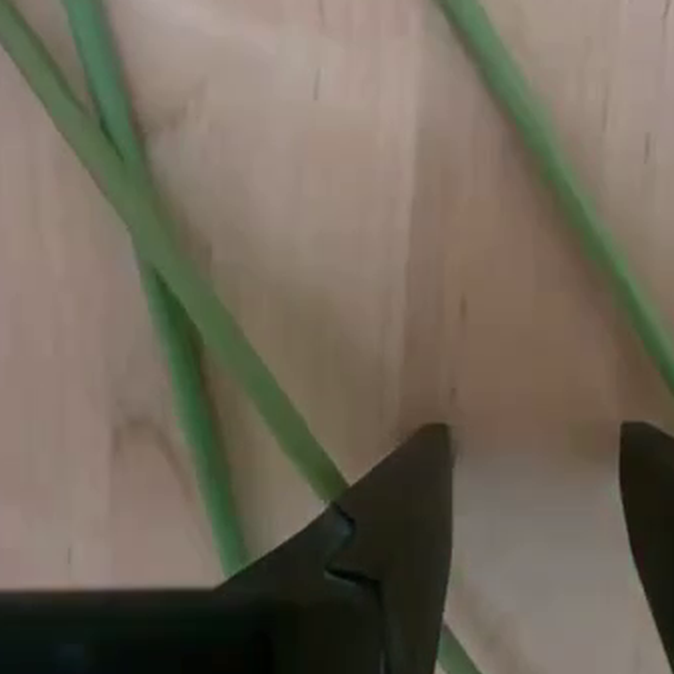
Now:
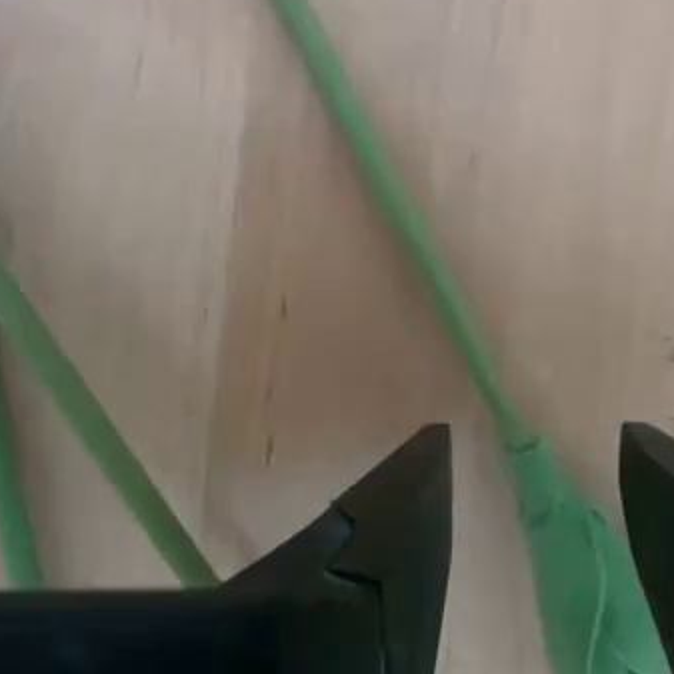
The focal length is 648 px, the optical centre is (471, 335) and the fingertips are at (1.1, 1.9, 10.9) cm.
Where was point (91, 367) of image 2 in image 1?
[285, 372]
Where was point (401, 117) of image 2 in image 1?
[573, 112]
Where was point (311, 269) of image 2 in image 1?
[488, 269]
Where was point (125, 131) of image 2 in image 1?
[307, 147]
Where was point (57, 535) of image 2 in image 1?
[261, 530]
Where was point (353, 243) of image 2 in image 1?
[529, 240]
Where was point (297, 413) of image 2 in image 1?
[481, 412]
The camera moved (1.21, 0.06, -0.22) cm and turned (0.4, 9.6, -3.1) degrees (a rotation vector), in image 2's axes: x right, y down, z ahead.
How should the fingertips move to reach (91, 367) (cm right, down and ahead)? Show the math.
Match in image 1: (285, 372)
Lens distortion: small
With the camera's turn undone = (285, 372) rotated by (-0.4, -9.6, 3.1) degrees = (158, 365)
Parallax in x = 158 - 91 = 67 px
Pixels from centre = 158 - 471 = -313 px
Depth = (focal length * move right - pixels from centre * move ahead) / parallax = (648 * 1.21 - (-313) * (-0.22)) / 67 = (784.08 - 68.86) / 67 = 715.22 / 67 = 10.7 cm
Right of the camera = (x - centre x) * depth / focal length = (91 - 471) * 10.7 / 648 = -6.3 cm
Down from the camera = (y - centre y) * depth / focal length = (367 - 335) * 10.7 / 648 = 0.5 cm
From the fingertips = (right, down, depth) - fingertips = (-6.3, 0.5, 10.7) - (1.1, 1.9, 10.9) = (-7.4, -1.4, -0.2) cm
Between the fingers? no
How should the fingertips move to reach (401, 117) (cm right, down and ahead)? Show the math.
Match in image 1: (573, 112)
Lens distortion: small
With the camera's turn undone = (573, 112) rotated by (-0.4, -9.6, 3.1) degrees = (475, 123)
Parallax in x = 475 - 401 = 74 px
Pixels from centre = 475 - 471 = 4 px
Depth = (focal length * move right - pixels from centre * move ahead) / parallax = (648 * 1.21 - 4 * (-0.22)) / 74 = (784.08 - (-0.88)) / 74 = 784.96 / 74 = 10.6 cm
Right of the camera = (x - centre x) * depth / focal length = (401 - 471) * 10.6 / 648 = -1.1 cm
Down from the camera = (y - centre y) * depth / focal length = (117 - 335) * 10.6 / 648 = -3.6 cm
From the fingertips = (right, down, depth) - fingertips = (-1.1, -3.6, 10.6) - (1.1, 1.9, 10.9) = (-2.2, -5.5, -0.3) cm
Between the fingers? no
